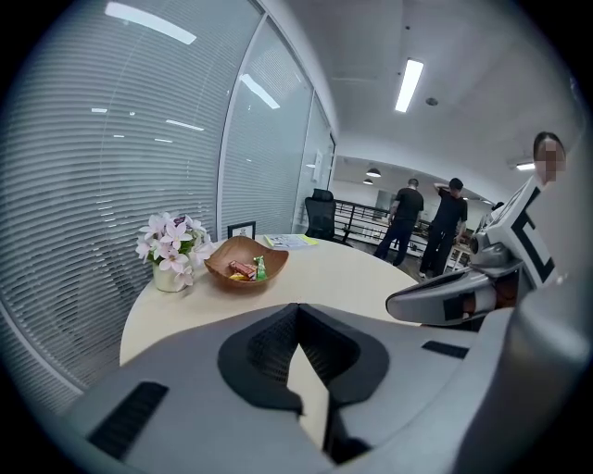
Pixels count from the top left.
What depth would a depth sensor at the camera report for the spot at pixel x=354, y=165?
[a] 340.8 cm [b] 514.3 cm
Answer: a
What depth would a depth sensor at the camera report for the spot at pixel x=183, y=316?
[a] 23.4 cm [b] 58.0 cm [c] 36.9 cm [d] 91.2 cm
Answer: a
What depth would a depth sensor at the camera report for the spot at pixel x=186, y=243?
[a] 58.7 cm [b] 13.1 cm [c] 27.7 cm
Answer: c
What depth would a depth sensor at the camera report for the spot at pixel x=348, y=289?
[a] 75.6 cm [b] 133.6 cm [c] 42.7 cm
Answer: c
What depth would a depth sensor at the camera report for the spot at pixel x=244, y=138?
[a] 15.5 cm [b] 71.3 cm [c] 33.2 cm
Answer: b
What depth would a depth sensor at the camera report for the spot at pixel x=380, y=120?
[a] 860.9 cm [b] 1642.5 cm [c] 451.2 cm [d] 236.5 cm
Answer: d
Looking at this photo, what's the depth of the spot at pixel x=258, y=237?
[a] 75.2 cm [b] 155.6 cm [c] 36.4 cm [d] 17.6 cm
Answer: a
Work out how far the spot at pixel x=380, y=120 is from the spot at pixel x=258, y=237.
[a] 377.3 cm [b] 660.4 cm
Answer: a
